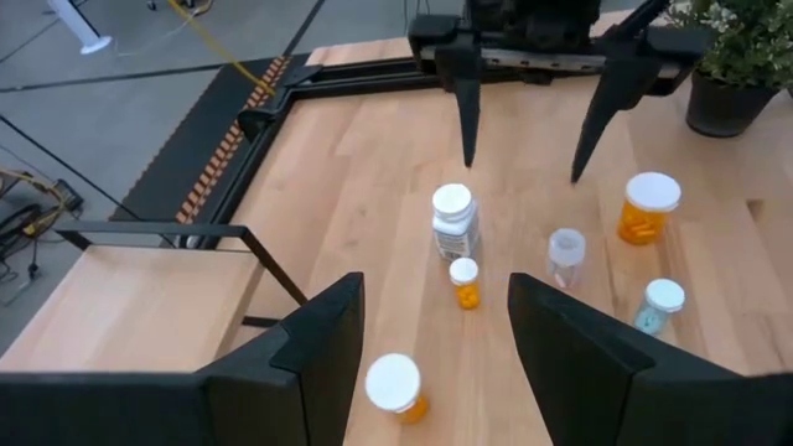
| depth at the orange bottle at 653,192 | 37 cm. |
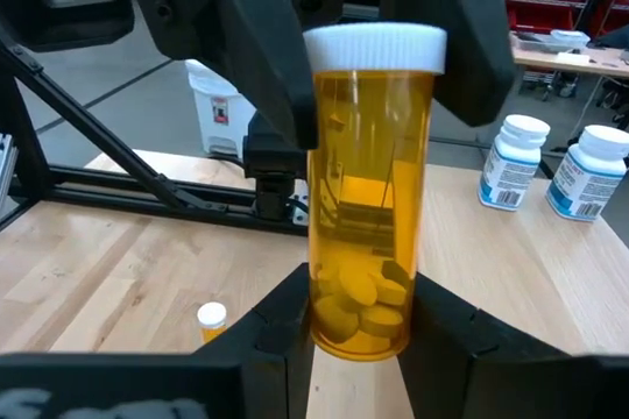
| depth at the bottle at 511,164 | 34 cm. |
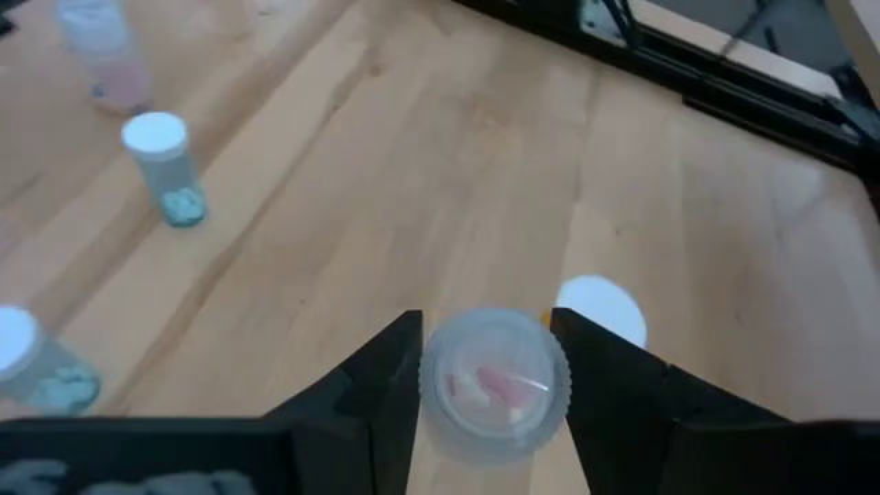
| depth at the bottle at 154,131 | 20 cm. |
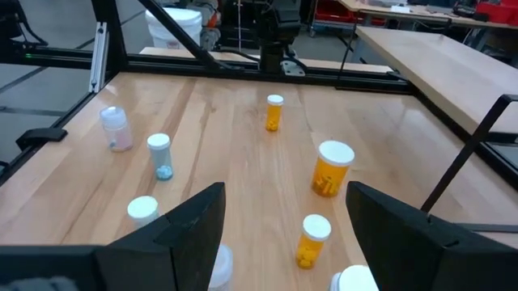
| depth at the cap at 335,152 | 33 cm. |
